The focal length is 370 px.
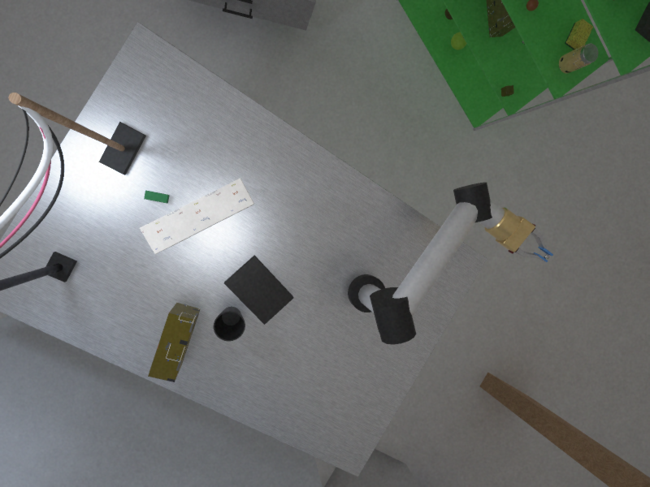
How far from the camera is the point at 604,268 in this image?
2240mm

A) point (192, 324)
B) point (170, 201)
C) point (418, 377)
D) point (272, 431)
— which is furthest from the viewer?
point (418, 377)

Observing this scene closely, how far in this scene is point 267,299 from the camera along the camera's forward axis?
0.99m

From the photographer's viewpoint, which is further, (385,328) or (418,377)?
(418,377)

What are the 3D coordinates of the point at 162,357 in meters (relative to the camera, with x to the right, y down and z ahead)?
(-0.383, 0.268, 0.881)

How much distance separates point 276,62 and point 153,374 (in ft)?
4.82

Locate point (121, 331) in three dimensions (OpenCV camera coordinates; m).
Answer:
(-0.518, 0.224, 0.953)

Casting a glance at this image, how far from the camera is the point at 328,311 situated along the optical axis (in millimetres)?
1056

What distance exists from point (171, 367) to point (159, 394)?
0.46 m

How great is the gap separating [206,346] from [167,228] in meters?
0.43

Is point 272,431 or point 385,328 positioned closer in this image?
point 385,328

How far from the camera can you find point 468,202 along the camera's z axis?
89.9 cm

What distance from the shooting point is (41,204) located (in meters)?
0.89

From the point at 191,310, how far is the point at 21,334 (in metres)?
0.62

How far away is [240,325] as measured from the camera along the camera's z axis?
38.26 inches

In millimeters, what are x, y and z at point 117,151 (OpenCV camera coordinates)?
(-498, -221, 900)

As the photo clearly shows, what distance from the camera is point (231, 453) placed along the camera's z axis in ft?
3.84

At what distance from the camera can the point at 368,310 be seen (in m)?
1.04

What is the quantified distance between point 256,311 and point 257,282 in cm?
7.6

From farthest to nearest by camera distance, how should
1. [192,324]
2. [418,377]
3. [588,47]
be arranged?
[418,377]
[588,47]
[192,324]

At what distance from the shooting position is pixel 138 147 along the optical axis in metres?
0.91

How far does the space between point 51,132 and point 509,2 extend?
1543 mm
